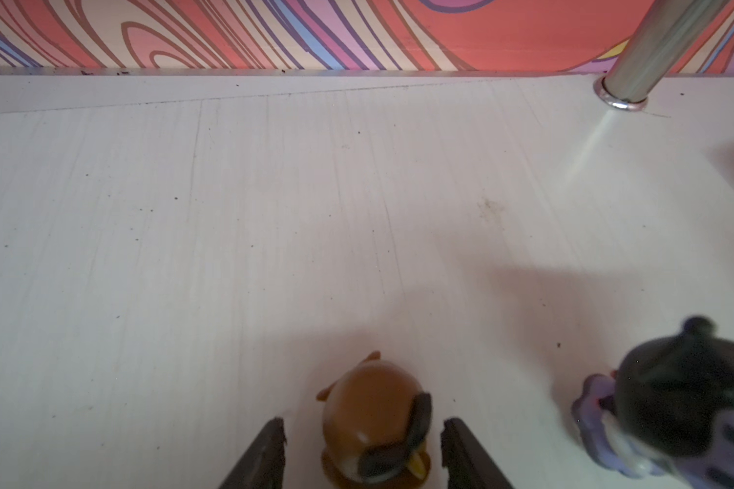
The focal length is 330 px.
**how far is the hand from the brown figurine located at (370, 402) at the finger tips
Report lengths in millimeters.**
around 29 mm

